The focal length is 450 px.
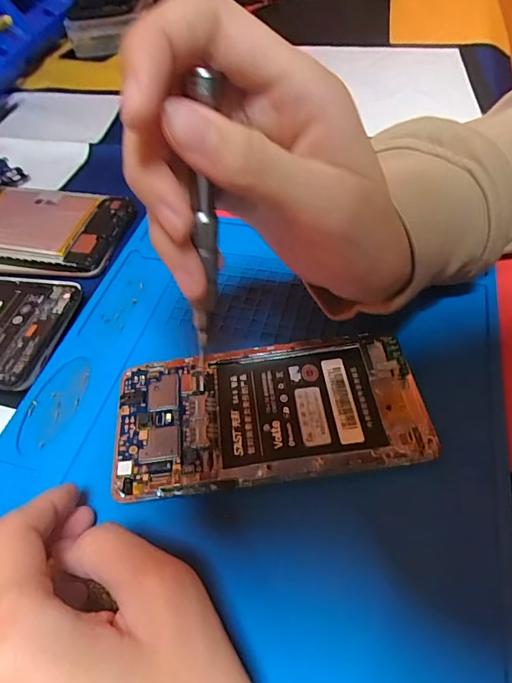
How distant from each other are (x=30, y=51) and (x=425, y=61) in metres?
0.447

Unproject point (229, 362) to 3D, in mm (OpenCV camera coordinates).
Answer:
(-14, 10, 228)

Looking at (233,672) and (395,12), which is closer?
(233,672)

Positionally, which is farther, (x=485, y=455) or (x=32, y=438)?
(x=32, y=438)

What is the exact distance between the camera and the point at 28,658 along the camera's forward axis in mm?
104

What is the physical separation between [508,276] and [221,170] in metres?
0.200

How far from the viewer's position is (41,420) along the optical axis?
8.71 inches

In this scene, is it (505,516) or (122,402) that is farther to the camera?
(122,402)

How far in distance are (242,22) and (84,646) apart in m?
0.166

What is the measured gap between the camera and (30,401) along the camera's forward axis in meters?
0.228

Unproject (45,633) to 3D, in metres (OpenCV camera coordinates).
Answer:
(-0.051, 0.070, 0.108)

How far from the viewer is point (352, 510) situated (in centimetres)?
18.8

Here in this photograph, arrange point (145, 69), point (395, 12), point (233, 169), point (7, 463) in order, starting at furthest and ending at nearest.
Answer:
point (395, 12) > point (7, 463) > point (233, 169) > point (145, 69)

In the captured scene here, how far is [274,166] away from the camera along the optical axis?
0.432 feet

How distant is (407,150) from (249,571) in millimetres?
206

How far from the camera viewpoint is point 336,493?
0.191 meters

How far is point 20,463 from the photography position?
0.678ft

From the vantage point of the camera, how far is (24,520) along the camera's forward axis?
0.144m

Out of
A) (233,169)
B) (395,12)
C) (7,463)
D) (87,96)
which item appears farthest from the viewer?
(395,12)

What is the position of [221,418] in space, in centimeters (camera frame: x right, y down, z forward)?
(-1.6, 3.6, 20.9)

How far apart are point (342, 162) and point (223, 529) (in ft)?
0.478

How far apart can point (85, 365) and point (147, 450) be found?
70 millimetres

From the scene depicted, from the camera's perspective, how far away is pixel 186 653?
119mm
